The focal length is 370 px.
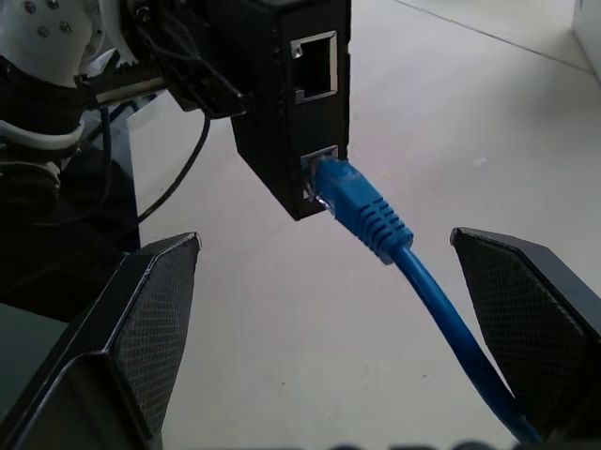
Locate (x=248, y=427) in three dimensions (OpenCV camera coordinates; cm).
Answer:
(-3.0, 12.9, 23.4)

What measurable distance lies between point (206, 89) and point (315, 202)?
51 mm

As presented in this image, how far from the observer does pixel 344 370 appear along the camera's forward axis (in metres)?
0.223

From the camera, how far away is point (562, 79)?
0.284 meters

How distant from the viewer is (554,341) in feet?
0.208

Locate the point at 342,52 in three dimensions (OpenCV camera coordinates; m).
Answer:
(0.012, -0.045, 0.097)

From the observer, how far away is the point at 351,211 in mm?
102

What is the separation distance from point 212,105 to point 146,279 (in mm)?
71

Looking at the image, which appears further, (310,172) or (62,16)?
(62,16)

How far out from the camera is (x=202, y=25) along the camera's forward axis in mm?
117

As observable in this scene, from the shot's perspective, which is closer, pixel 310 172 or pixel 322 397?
pixel 310 172

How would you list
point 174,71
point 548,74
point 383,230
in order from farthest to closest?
point 548,74, point 174,71, point 383,230

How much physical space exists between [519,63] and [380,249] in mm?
312

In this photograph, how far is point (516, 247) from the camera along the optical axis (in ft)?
0.247

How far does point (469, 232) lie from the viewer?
9.3 cm

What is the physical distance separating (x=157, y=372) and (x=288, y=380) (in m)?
0.183

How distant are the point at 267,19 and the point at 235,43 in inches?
0.79

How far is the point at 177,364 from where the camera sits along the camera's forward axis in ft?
0.267

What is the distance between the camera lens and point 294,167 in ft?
0.372

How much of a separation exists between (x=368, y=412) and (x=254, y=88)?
180mm

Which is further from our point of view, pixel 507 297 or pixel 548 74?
pixel 548 74

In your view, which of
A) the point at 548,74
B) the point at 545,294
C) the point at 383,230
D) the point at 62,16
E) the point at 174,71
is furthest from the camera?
the point at 548,74

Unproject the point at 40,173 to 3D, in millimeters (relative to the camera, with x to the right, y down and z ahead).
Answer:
(-173, -35, 250)
